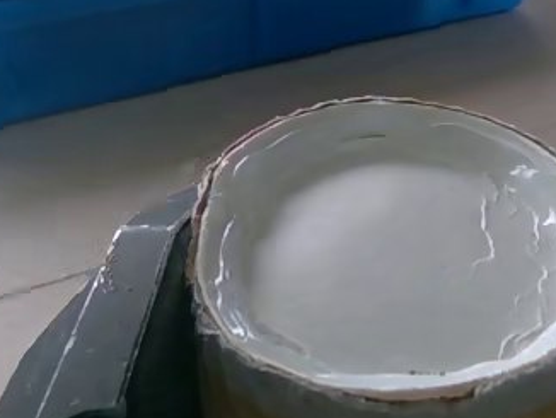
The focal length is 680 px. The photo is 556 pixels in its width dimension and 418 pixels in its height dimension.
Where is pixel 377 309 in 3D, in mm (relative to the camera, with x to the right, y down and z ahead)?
(11, 11, 71)

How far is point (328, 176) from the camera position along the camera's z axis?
0.282ft

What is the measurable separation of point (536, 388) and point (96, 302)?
4.3 centimetres

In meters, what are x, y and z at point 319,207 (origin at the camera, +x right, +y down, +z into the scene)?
(0.005, 0.000, 0.082)

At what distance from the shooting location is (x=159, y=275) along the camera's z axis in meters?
0.071

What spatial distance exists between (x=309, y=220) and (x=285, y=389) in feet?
0.078

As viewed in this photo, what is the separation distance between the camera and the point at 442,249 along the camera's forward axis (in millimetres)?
77

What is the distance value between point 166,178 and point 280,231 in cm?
21.0

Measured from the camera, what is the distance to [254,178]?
83mm

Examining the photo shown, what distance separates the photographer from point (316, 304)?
72 millimetres

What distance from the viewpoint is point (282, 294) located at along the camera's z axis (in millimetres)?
73

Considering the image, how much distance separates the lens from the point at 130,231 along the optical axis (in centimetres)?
7.9

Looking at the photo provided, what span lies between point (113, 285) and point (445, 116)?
49 millimetres

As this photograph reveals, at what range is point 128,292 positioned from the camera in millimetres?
69

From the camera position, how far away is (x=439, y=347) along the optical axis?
0.220 feet

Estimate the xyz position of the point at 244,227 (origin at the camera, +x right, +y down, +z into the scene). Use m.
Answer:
(-0.004, 0.002, 0.078)
